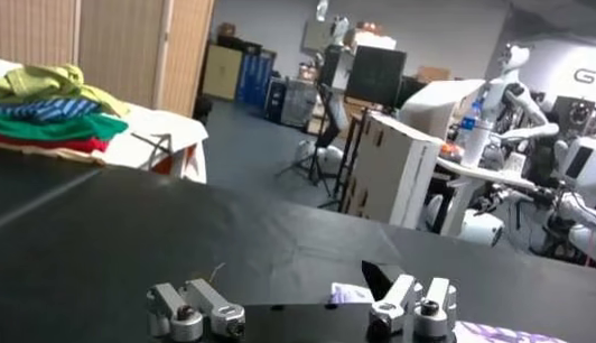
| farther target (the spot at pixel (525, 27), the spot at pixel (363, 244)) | spot at pixel (525, 27) |
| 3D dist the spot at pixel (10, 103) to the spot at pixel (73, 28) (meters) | 1.65 |
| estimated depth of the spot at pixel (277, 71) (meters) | 6.64 |
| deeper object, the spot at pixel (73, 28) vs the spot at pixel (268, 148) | spot at pixel (268, 148) |
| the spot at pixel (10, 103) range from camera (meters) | 0.66 |
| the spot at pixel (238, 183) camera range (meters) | 3.12 |
